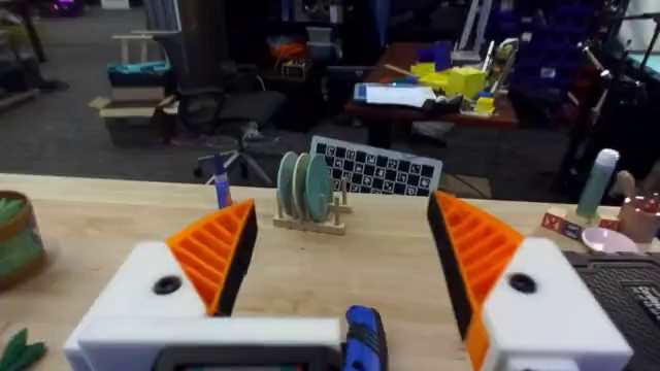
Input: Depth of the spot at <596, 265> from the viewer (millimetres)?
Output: 497
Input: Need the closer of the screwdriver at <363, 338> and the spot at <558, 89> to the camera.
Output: screwdriver at <363, 338>
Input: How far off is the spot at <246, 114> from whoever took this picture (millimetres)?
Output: 2211
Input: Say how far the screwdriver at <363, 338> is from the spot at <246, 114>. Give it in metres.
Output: 1.950
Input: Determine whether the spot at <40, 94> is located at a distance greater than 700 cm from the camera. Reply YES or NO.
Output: NO.
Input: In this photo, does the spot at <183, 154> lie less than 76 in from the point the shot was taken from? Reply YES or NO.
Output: NO.
